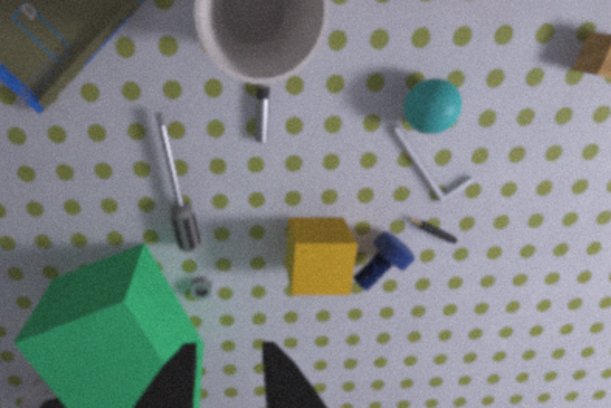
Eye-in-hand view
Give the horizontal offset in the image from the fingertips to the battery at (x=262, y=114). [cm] Estimate: 3 centimetres right.
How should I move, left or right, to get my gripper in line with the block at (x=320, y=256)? Right, judging by the image.
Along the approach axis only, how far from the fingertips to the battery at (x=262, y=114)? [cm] About 28 centimetres.
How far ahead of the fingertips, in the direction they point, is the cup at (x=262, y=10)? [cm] 28 centimetres or so.
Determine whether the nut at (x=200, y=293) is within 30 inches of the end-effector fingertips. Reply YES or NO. YES
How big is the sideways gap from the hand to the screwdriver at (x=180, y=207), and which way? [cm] 4 centimetres left.
